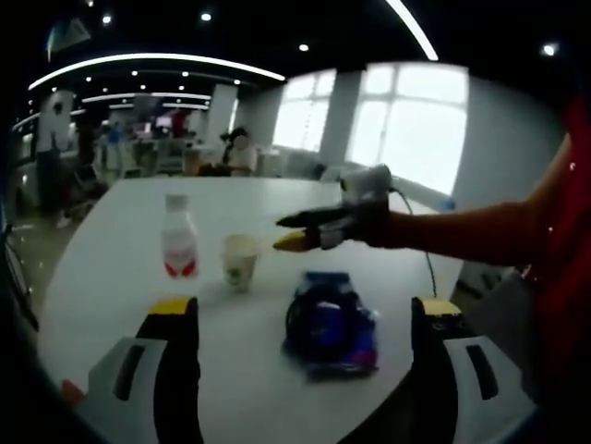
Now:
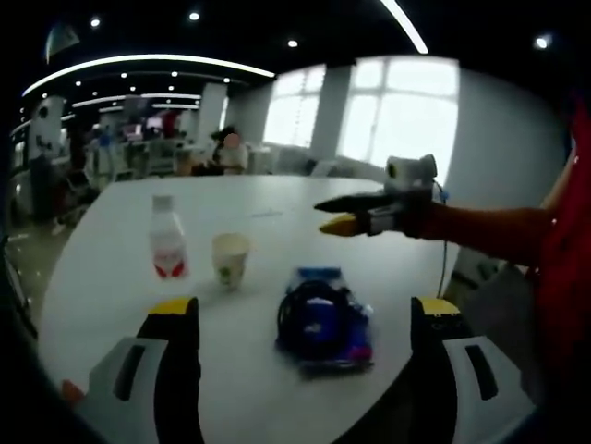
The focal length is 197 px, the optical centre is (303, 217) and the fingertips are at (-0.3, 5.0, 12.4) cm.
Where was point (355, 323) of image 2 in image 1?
[362, 327]
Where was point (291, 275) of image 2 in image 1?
[299, 278]
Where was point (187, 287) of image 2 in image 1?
[196, 286]
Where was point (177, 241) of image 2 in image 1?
[189, 241]
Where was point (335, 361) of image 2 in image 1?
[341, 364]
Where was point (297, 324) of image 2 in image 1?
[305, 327]
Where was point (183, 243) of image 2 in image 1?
[194, 243]
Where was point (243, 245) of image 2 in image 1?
[253, 247]
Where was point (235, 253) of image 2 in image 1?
[245, 255]
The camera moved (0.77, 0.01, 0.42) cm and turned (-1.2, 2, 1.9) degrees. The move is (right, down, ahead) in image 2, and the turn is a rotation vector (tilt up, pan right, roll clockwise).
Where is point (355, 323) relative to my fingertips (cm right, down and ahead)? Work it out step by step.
Same point in image 1: (362, 327)
Lens distortion: too large to triangulate
Estimated depth ≈ 24.9 cm
Right of the camera ≈ 7.5 cm
Down from the camera ≈ 15.4 cm
From the fingertips = (right, down, depth) − fingertips = (7.5, 15.4, 24.9) − (-0.3, 5.0, 12.4) = (7.8, 10.4, 12.5) cm
Between the fingers? no
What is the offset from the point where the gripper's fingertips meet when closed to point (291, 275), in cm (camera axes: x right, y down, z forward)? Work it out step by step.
Same point in image 1: (299, 278)
Lens distortion: small
Without the rotation = (299, 278) rotated by (1.2, -2, -1.9) degrees = (294, 274)
Parallax in x = 294 − 291 = 3 px, too small to triangulate
Estimated depth ≈ 35.2 cm
Right of the camera ≈ -2.2 cm
Down from the camera ≈ 10.7 cm
From the fingertips = (right, down, depth) − fingertips = (-2.2, 10.7, 35.2) − (-0.3, 5.0, 12.4) = (-1.9, 5.7, 22.8) cm
Between the fingers? no
